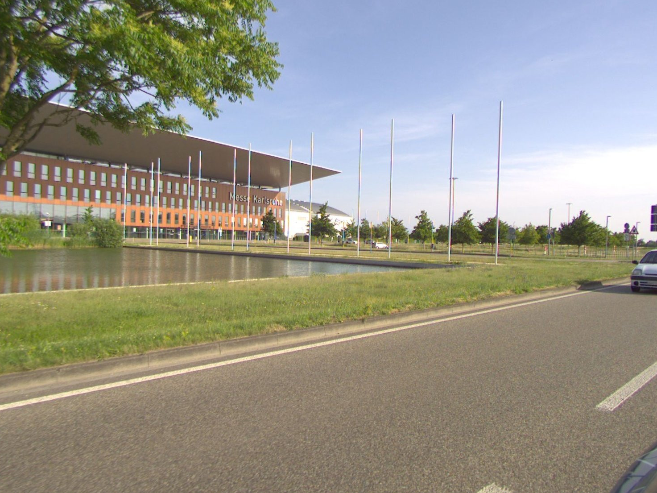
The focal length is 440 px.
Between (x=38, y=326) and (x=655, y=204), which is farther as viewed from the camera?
(x=655, y=204)

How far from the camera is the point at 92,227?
5963 centimetres

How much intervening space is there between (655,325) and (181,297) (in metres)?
10.7

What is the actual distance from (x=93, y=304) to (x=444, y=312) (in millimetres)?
8288

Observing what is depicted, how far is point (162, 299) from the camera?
466 inches

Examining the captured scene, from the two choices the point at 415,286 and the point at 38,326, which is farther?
the point at 415,286

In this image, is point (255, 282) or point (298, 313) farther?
point (255, 282)

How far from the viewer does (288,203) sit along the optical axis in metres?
48.3

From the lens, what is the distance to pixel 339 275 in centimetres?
2047

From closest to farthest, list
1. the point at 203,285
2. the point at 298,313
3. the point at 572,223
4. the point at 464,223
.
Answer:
the point at 298,313, the point at 203,285, the point at 464,223, the point at 572,223

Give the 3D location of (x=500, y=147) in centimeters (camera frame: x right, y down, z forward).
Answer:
(1286, -721, 3434)

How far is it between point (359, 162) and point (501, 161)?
1339cm

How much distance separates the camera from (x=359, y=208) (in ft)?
142

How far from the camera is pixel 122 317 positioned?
31.2 ft

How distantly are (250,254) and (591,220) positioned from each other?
6596 centimetres

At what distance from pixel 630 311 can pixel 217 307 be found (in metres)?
9.54

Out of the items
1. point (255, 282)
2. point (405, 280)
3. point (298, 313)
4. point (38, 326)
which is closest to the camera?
point (38, 326)

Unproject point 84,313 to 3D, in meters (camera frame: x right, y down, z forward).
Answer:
(-5.49, 1.45, 9.61)

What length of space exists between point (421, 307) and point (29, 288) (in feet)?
36.5

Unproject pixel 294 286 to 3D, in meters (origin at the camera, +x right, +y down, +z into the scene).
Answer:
(-1.17, 1.33, 15.12)

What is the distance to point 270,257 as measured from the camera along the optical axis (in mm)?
45111

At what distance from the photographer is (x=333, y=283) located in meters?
17.0

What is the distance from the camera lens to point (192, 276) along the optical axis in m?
15.4
